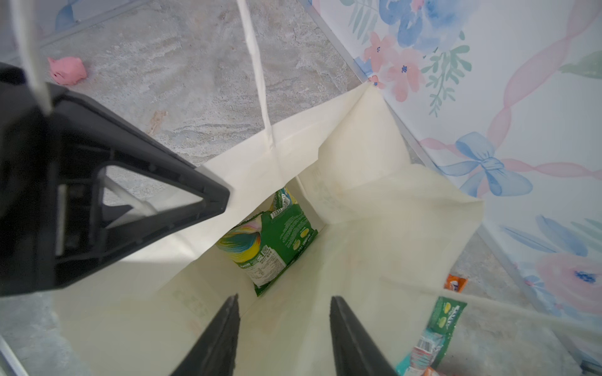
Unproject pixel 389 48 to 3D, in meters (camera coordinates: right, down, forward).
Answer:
(0.212, -0.265, 0.427)

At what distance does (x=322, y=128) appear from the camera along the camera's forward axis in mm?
150

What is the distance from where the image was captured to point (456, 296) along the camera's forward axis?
41.6cm

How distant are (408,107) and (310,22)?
0.928ft

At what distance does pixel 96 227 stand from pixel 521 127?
0.541 meters

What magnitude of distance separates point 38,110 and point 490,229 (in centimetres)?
68.6

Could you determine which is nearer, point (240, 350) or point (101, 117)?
point (101, 117)

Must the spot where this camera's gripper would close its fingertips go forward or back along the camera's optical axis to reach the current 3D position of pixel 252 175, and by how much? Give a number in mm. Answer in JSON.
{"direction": "forward", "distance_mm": 43}

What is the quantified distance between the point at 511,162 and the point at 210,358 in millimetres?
543

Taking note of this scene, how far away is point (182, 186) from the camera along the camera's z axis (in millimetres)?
106

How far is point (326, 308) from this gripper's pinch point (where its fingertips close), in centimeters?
9.3

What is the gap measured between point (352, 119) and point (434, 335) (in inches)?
14.35

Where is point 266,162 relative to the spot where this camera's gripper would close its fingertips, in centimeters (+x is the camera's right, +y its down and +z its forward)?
(-1.1, -6.6, 4.3)

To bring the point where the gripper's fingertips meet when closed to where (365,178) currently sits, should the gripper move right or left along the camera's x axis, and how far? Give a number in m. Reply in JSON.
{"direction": "right", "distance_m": 0.068}

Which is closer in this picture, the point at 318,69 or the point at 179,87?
the point at 179,87

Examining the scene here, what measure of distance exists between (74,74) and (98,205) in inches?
15.84

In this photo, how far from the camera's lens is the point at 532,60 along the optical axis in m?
0.295

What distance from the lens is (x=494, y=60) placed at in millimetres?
323

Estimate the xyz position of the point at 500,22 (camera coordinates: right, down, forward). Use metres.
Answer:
(0.304, -0.219, 0.297)

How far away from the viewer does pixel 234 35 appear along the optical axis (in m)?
0.428

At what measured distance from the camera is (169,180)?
0.327 feet

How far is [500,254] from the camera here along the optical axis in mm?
469

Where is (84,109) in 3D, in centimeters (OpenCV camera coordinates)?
(-7.7, -2.8, 8.1)

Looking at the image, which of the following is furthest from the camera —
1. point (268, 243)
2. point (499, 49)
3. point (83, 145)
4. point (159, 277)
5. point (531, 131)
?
point (531, 131)

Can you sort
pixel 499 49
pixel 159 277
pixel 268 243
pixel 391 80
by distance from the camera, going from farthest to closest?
pixel 391 80
pixel 499 49
pixel 268 243
pixel 159 277

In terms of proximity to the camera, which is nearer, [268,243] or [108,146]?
[108,146]

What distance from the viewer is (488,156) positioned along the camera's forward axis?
0.401 m
